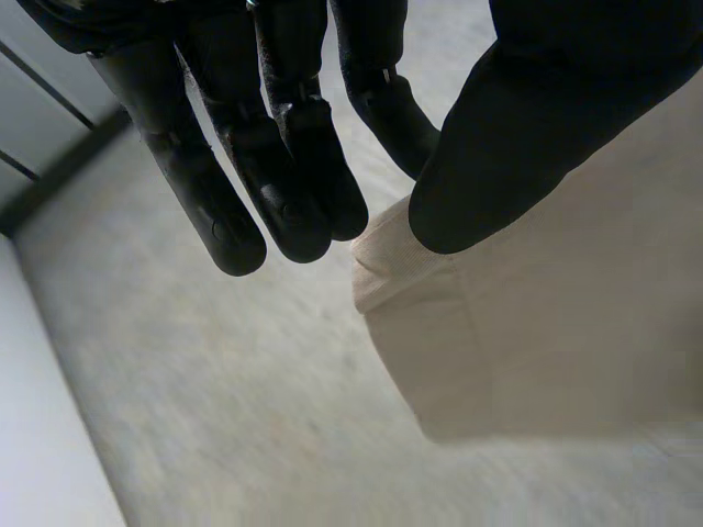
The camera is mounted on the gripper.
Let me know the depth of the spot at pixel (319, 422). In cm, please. ~61 centimeters.
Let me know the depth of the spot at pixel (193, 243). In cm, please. ~89 centimeters.
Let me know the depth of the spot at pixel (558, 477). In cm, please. ~48 centimeters.
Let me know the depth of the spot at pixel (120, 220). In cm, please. ~102 centimeters.
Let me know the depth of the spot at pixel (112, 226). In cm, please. ~102 centimeters.
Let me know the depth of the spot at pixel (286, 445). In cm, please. ~61 centimeters.
